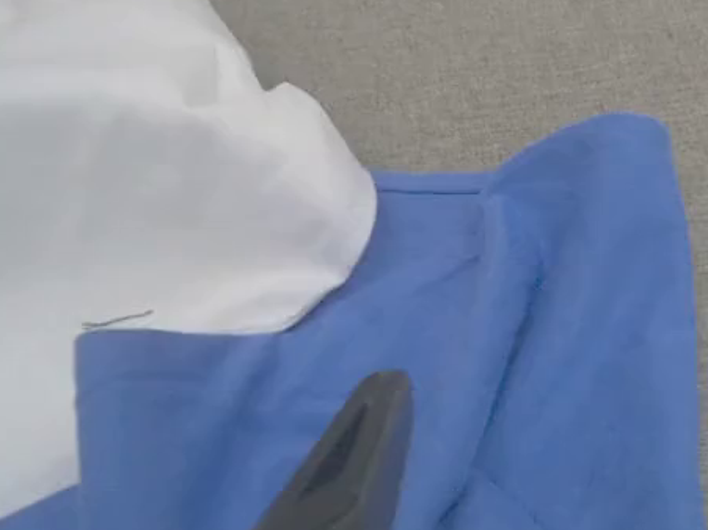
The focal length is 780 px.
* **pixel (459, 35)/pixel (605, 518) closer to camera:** Pixel (605, 518)
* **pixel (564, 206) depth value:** 19.2 cm
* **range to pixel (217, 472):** 18.6 cm
